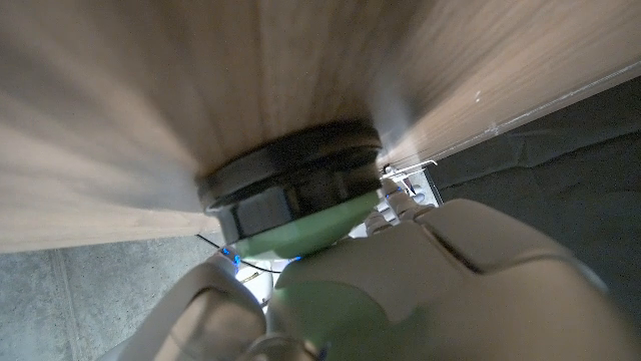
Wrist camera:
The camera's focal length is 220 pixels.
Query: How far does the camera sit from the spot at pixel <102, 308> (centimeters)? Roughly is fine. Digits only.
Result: 72
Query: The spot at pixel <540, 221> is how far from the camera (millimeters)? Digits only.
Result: 583
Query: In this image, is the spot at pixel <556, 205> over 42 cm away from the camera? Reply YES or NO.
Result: YES
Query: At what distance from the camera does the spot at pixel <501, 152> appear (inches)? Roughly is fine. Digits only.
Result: 24
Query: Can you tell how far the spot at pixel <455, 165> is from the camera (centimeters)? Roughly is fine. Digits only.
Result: 79
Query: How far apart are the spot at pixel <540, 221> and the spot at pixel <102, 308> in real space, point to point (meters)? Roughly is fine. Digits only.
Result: 1.32
